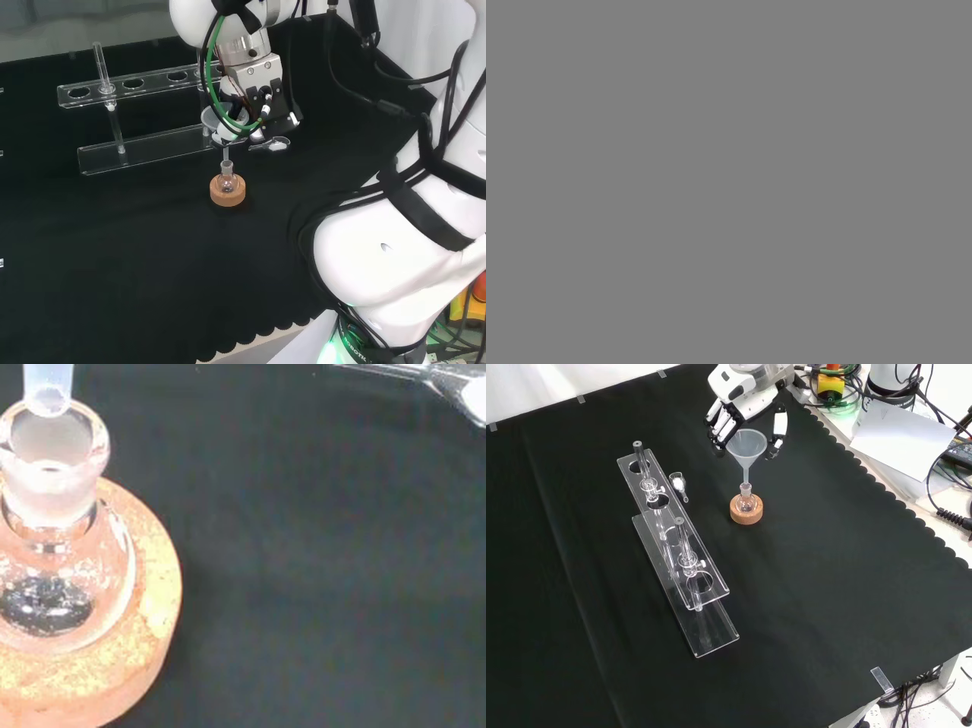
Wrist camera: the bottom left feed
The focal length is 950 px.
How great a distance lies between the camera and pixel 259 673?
297 millimetres

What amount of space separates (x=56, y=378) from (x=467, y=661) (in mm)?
172

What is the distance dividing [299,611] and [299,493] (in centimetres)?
4.7

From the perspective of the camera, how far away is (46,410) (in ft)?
0.716

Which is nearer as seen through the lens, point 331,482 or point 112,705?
point 112,705

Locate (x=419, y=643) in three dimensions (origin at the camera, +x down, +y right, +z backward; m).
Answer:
(0.032, 0.057, -0.315)

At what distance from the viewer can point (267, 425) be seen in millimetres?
351

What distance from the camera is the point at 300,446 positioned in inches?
13.72

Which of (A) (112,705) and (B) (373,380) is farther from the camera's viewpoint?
(B) (373,380)

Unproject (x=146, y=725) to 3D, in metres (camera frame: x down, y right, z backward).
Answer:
(0.054, -0.028, -0.279)

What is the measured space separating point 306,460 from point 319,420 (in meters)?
0.020

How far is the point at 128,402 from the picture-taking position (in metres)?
0.342

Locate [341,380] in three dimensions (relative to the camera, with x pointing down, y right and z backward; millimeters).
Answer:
(-63, 37, -370)

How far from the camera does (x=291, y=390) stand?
0.362m

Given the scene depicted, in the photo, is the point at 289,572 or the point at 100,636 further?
the point at 289,572

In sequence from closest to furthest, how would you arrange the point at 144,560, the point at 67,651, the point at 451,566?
the point at 67,651 < the point at 144,560 < the point at 451,566

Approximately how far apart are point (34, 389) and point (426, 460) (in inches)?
7.22

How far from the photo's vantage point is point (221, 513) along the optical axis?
32.6 cm

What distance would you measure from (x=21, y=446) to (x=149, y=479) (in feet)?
0.368

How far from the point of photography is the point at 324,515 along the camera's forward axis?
0.334 meters

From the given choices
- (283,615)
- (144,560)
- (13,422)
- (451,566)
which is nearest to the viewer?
(13,422)

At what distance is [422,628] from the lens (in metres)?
0.319
